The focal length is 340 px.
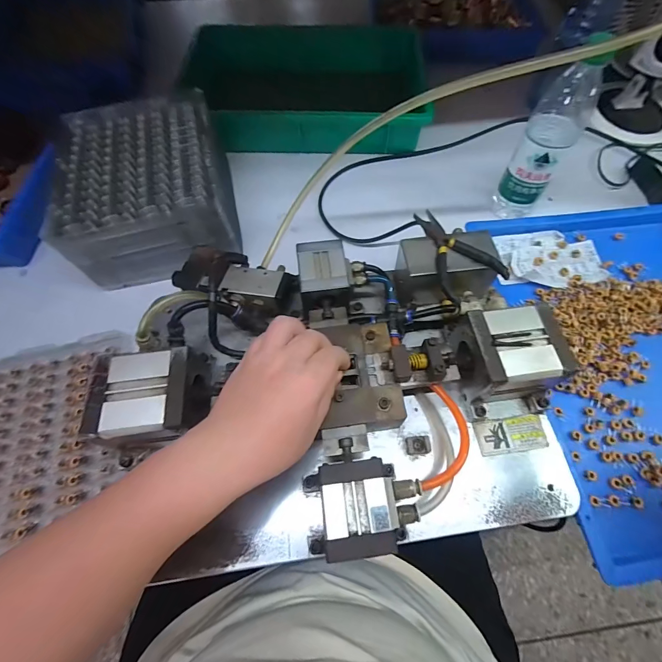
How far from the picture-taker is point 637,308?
0.421 m

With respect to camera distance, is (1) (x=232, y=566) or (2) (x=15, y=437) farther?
(2) (x=15, y=437)

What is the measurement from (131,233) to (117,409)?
218mm

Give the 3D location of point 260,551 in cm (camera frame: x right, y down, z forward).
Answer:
(-6.3, 19.6, 30.0)

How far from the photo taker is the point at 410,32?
62.3cm

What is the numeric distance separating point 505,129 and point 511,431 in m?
0.543

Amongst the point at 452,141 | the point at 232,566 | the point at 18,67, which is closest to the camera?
the point at 232,566

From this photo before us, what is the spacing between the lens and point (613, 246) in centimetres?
49.0

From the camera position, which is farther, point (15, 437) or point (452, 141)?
point (452, 141)

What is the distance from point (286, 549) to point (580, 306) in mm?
453

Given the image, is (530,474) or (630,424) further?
(630,424)

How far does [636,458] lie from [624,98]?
2.209 ft

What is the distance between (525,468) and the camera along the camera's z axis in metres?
0.325

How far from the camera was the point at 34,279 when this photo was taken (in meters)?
0.514

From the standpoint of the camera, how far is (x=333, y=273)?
0.355 m

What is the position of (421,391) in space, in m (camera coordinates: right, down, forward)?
(0.098, 0.066, 0.360)

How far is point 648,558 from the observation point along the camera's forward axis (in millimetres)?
307

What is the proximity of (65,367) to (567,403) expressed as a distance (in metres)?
0.604

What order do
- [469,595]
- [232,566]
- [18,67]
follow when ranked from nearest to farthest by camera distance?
[232,566] → [469,595] → [18,67]

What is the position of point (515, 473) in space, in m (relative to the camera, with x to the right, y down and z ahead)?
(0.180, 0.139, 0.323)

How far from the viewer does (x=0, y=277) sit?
18.12 inches

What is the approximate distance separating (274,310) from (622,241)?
1.725 feet

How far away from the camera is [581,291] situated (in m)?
0.452
